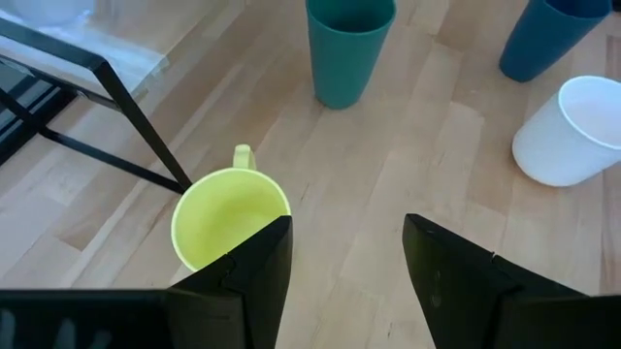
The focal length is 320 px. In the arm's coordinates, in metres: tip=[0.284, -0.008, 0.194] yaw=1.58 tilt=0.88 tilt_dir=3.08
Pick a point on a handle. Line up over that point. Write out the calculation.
Handle: at (245, 161)
Spot straight below the gripper: (307, 312)
Offset right in the picture: about -0.059 m
Offset up in the picture: about 0.108 m
Picture right, in the arm's axes = (cos(yaw), sin(yaw)) = (cos(1.58), sin(1.58)) = (-0.009, 1.000)
Picture up, in the arm's axes = (-sin(yaw), cos(yaw)) = (-1.000, -0.009)
Move = offset right * picture right + offset up * picture up = -0.059 * (-0.009, 1.000) + 0.108 * (-1.000, -0.009) = (-0.107, -0.060) m
Target = tip + move = (0.284, -0.008) + (-0.107, -0.060) = (0.177, -0.068) m
Length of the move = sqrt((-0.107)^2 + (-0.060)^2) = 0.123 m
Lined up to begin with (within 0.02 m)? 0.123 >= 0.02, so no
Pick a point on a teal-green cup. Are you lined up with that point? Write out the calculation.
Teal-green cup: at (350, 23)
Spot straight below the gripper: (307, 312)
Offset right in the picture: about 0.040 m
Offset up in the picture: about 0.287 m
Picture right, in the arm's axes = (cos(yaw), sin(yaw)) = (cos(1.58), sin(1.58)) = (-0.009, 1.000)
Picture up, in the arm's axes = (-sin(yaw), cos(yaw)) = (-1.000, -0.009)
Move = offset right * picture right + offset up * picture up = 0.040 * (-0.009, 1.000) + 0.287 * (-1.000, -0.009) = (-0.287, 0.037) m
Target = tip + move = (0.284, -0.008) + (-0.287, 0.037) = (-0.003, 0.029) m
Length of the move = sqrt((-0.287)^2 + 0.037^2) = 0.289 m
Lined up (within 0.02 m)? 0.289 >= 0.02, so no
